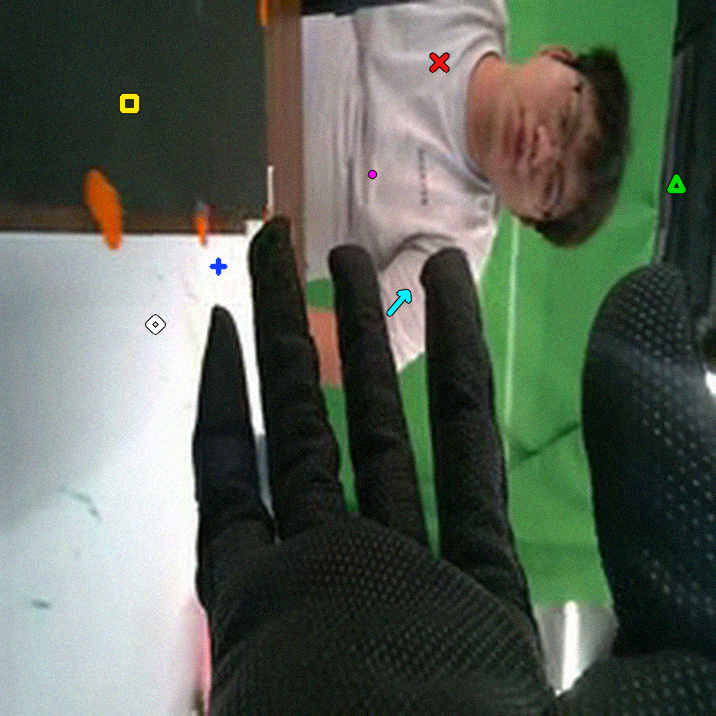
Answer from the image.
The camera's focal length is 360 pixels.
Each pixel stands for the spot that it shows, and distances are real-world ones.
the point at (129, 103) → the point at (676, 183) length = 4.136 metres
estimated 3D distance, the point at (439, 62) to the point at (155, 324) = 0.568 metres
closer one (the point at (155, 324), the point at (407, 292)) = The point at (155, 324)
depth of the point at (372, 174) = 0.665 metres
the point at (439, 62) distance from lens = 0.632 metres
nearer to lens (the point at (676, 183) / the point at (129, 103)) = The point at (129, 103)
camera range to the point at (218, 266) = 0.281 metres
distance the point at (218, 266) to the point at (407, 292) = 0.446 metres
